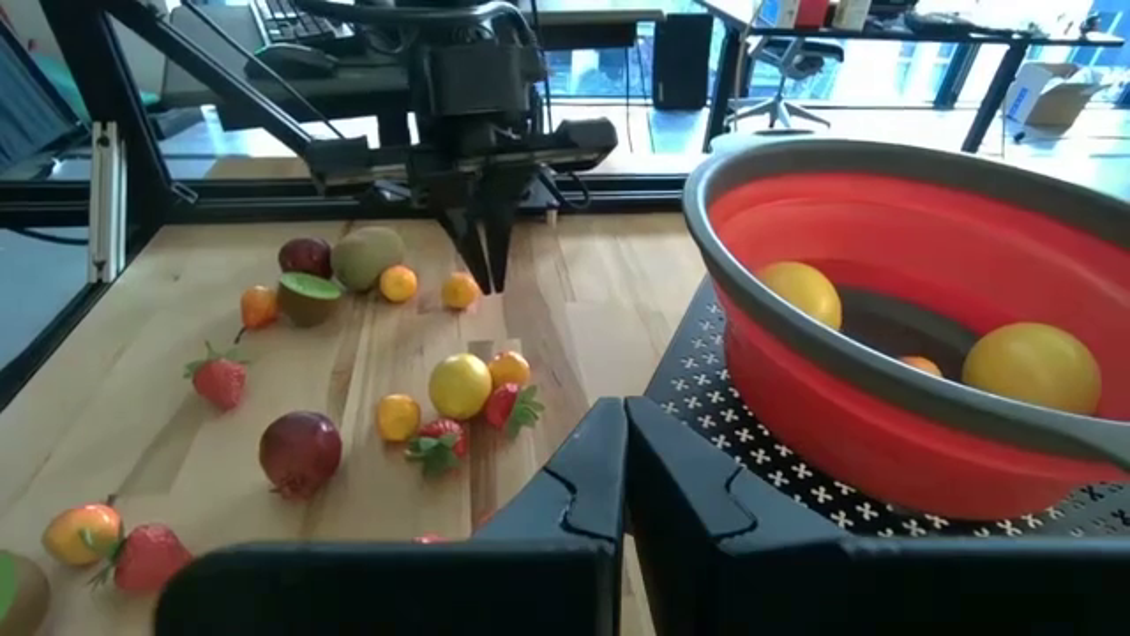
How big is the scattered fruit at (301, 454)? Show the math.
True size ≈ 5.2 cm
Endpoints: (301, 412), (301, 499)
Size in pixels = 499 − 412 = 87 px
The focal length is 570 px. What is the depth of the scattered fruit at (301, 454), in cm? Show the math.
Distance = focal length × true size ÷ size in pixels = 570 × 5.2 ÷ 87 = 34.1 cm
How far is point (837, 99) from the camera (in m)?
3.66
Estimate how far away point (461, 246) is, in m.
0.35
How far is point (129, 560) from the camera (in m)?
0.29
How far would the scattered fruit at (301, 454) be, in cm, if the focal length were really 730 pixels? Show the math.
Distance = focal length × true size ÷ size in pixels = 730 × 5.2 ÷ 87 = 43.6 cm
